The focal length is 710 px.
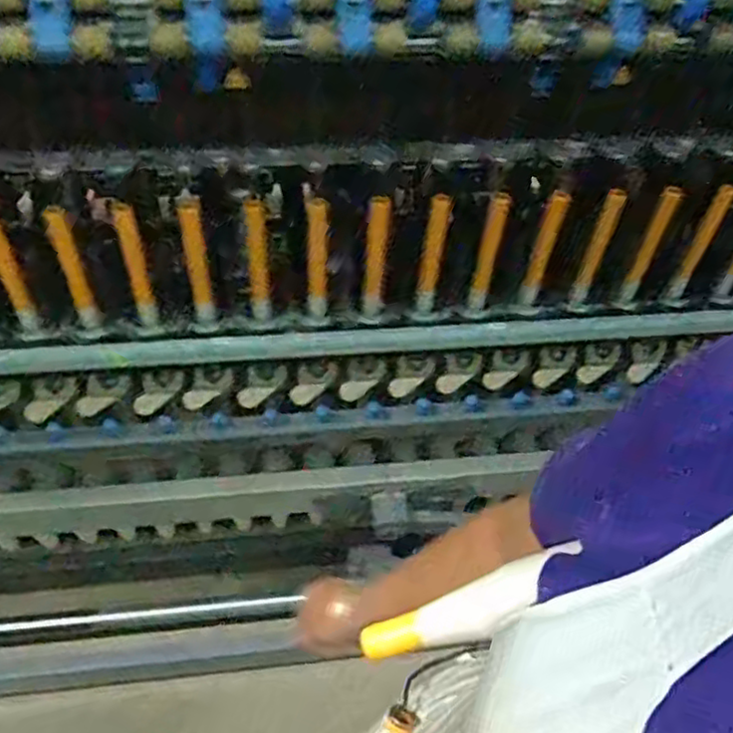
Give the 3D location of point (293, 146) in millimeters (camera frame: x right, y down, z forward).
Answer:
(-79, -236, 760)

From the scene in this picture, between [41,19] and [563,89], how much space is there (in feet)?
1.719

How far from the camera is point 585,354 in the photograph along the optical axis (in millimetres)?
993

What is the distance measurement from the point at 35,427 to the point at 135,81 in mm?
470

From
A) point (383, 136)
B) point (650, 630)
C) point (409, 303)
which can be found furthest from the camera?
point (409, 303)

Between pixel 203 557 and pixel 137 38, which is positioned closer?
pixel 137 38

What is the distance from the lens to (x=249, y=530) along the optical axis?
123.6 centimetres

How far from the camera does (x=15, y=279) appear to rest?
2.584 ft

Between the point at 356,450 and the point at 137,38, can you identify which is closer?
the point at 137,38

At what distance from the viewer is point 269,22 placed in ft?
2.216

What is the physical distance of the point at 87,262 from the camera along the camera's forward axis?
794 mm

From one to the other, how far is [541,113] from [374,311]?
30.1 cm

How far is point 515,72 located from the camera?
0.743m

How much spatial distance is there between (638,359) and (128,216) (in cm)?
69.5

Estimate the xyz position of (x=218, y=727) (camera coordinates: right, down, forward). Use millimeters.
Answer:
(-262, 639, 1251)

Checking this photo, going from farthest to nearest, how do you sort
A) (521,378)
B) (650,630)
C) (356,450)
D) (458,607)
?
(356,450), (521,378), (458,607), (650,630)

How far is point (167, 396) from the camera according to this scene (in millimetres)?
930

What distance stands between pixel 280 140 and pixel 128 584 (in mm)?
968

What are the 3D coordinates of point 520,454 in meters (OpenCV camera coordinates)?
(0.248, 0.142, 1.137)

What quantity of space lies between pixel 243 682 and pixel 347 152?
99.0 centimetres

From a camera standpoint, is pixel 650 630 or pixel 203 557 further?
pixel 203 557

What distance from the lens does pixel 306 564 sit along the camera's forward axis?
1.369 meters

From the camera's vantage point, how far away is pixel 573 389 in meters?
0.990
